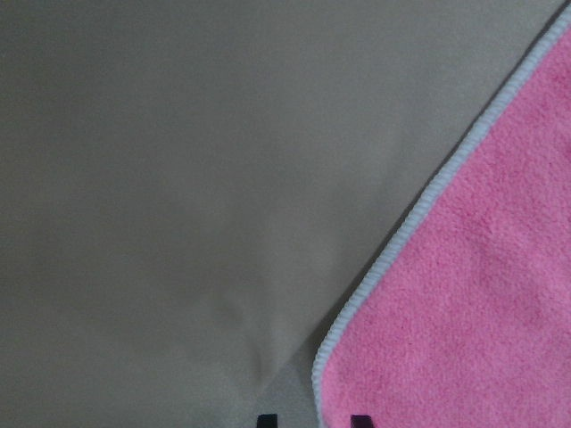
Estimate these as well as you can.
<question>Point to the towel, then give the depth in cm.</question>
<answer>(464, 311), 17 cm</answer>
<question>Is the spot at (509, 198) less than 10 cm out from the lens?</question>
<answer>no</answer>
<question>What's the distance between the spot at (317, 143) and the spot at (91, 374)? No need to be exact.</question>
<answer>~13 cm</answer>
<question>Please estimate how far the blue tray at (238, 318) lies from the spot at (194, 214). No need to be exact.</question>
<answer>not found</answer>
